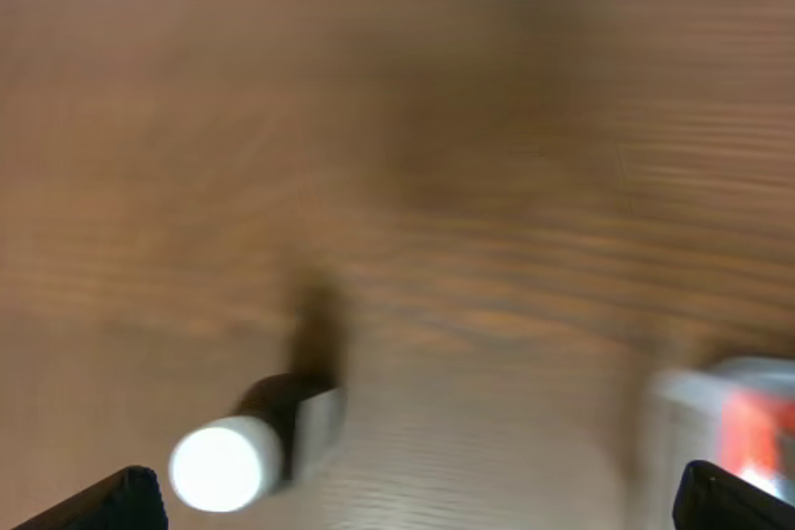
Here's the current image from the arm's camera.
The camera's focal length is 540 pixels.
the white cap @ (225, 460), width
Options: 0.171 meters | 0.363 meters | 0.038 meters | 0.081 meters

0.038 meters

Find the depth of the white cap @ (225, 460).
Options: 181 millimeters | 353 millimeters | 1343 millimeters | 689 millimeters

181 millimeters

